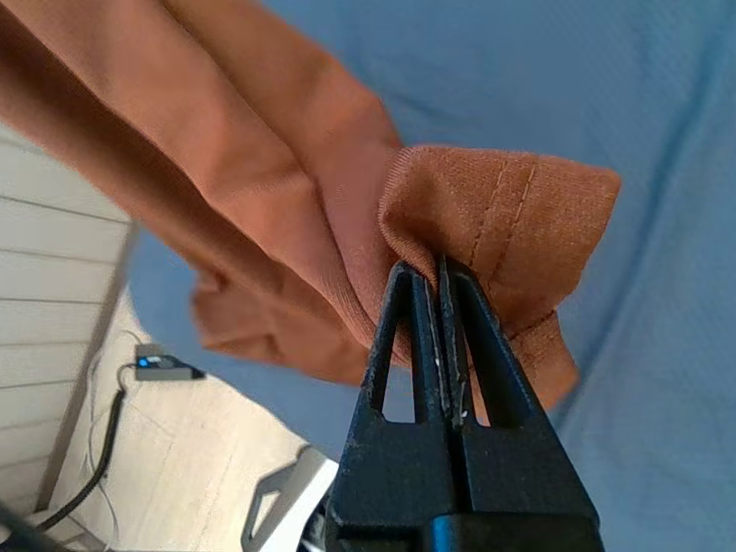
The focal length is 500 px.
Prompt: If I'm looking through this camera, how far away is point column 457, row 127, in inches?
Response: 17.9 inches.

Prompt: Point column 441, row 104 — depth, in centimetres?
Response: 46.6 centimetres.

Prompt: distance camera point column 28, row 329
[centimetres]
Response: 141.0 centimetres.

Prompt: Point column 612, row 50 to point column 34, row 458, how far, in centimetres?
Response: 191.5 centimetres.

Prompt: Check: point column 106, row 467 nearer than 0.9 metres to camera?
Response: No.

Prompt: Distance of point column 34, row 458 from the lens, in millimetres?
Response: 1603 millimetres.

